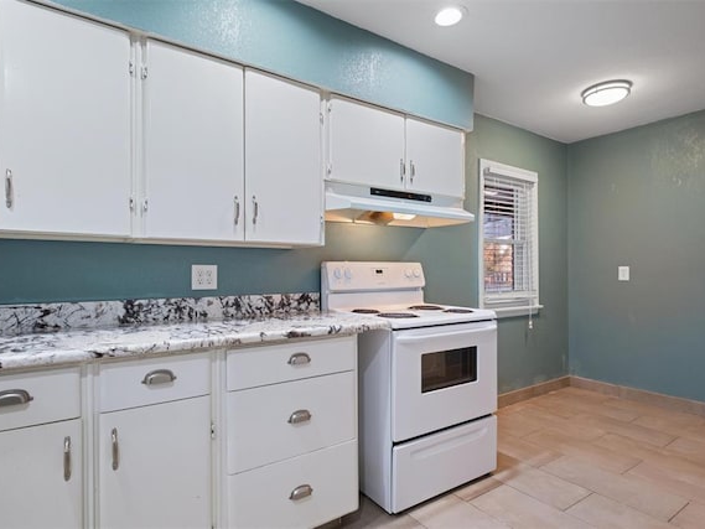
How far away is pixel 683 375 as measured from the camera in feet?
11.2

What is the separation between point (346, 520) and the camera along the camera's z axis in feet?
6.27

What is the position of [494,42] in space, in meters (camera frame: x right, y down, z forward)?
(0.80, -1.25, 2.34)

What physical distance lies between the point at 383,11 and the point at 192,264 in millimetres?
1579

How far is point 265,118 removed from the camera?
193 centimetres

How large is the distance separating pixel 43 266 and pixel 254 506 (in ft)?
4.21

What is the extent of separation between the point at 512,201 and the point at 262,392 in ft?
9.84

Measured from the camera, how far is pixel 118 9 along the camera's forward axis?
1540 millimetres

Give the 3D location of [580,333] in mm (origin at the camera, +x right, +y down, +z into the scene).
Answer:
(2236, 683, 4099)

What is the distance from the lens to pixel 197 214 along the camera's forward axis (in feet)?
5.73

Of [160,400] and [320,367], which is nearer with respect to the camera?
[160,400]

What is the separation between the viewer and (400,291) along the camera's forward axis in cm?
277

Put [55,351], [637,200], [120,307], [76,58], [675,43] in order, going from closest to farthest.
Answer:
1. [55,351]
2. [76,58]
3. [120,307]
4. [675,43]
5. [637,200]

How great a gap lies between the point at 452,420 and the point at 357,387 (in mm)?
588

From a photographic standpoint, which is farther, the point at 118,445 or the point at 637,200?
the point at 637,200

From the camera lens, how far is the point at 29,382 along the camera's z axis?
45.4 inches

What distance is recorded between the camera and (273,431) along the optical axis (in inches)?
63.1

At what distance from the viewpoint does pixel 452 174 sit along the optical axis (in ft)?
8.72

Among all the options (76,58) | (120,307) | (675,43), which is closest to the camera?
(76,58)

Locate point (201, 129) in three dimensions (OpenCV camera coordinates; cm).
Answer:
(-65, -58, 175)

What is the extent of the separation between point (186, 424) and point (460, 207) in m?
2.09

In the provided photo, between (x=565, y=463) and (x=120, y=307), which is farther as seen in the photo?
(x=565, y=463)

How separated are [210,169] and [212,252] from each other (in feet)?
1.55
